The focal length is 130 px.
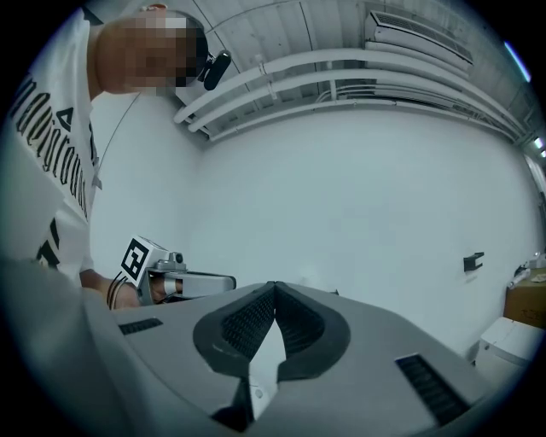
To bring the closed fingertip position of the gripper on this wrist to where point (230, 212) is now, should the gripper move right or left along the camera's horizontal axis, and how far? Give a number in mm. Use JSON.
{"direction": "left", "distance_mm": 318}

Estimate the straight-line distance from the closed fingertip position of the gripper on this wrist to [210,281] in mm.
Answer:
113

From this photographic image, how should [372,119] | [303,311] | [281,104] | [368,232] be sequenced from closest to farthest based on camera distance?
[303,311] → [368,232] → [372,119] → [281,104]

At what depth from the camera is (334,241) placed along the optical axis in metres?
0.660

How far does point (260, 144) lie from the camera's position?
40.18 inches

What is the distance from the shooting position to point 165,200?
844mm

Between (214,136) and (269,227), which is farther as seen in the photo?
(214,136)

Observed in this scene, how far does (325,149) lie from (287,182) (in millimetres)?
373

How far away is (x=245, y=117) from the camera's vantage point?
1274 mm

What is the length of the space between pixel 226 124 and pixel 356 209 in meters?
1.721

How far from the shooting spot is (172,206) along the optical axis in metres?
0.910

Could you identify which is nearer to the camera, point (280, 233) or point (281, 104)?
point (280, 233)

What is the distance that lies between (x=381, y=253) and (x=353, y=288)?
238mm

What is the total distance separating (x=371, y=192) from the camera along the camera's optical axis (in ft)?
2.145

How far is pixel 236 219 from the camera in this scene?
0.891 m

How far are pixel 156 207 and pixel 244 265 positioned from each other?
79.9 centimetres

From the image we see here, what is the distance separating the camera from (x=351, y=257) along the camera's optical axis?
61.1 cm

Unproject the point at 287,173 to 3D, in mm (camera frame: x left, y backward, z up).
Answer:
(-94, -860, 309)

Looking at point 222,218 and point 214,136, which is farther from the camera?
point 214,136

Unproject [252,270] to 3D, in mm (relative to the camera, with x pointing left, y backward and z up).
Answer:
(133, -759, -324)

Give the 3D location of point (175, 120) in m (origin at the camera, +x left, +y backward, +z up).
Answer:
(0.943, -0.862, 0.928)

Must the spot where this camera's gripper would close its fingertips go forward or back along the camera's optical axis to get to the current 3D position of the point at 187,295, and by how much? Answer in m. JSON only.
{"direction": "forward", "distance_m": 0.041}

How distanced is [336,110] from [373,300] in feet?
4.746

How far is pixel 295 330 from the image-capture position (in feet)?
0.241

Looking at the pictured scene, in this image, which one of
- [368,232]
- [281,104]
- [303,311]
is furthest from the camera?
[281,104]

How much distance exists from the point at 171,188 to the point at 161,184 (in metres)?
0.098

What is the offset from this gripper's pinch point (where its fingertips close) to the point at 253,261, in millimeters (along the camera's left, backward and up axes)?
(122, -666, -219)
